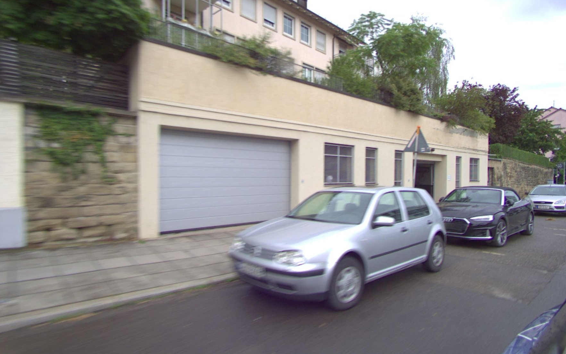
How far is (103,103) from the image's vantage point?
22.1 ft

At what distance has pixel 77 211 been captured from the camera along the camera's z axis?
19.3 ft

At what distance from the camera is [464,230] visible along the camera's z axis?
7.69 metres

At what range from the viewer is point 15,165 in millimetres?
5339

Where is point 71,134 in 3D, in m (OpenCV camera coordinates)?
(-4.04, -0.78, 5.96)

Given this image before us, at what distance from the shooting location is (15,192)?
5.34 meters

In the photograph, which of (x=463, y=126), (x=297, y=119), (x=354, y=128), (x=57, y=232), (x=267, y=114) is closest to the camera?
(x=57, y=232)

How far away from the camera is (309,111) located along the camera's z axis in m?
10.1

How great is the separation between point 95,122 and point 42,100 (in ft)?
3.38

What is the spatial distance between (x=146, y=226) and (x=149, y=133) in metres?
1.94

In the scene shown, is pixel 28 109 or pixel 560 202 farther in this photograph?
pixel 560 202

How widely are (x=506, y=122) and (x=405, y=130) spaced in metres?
18.5

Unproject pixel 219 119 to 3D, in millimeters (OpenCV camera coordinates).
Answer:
(-1607, -1401, 7925)

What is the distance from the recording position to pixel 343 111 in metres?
11.2

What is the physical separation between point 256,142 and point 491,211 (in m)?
6.15

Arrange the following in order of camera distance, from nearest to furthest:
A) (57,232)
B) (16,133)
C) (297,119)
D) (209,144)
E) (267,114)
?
(16,133) → (57,232) → (209,144) → (267,114) → (297,119)

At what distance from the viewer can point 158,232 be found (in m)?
6.98

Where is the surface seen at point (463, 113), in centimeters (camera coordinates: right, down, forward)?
(1027, -351, 1851)

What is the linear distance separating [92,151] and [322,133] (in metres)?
6.72

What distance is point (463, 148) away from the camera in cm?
1852

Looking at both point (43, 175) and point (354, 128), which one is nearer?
point (43, 175)

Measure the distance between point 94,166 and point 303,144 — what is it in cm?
585

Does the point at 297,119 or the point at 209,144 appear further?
the point at 297,119
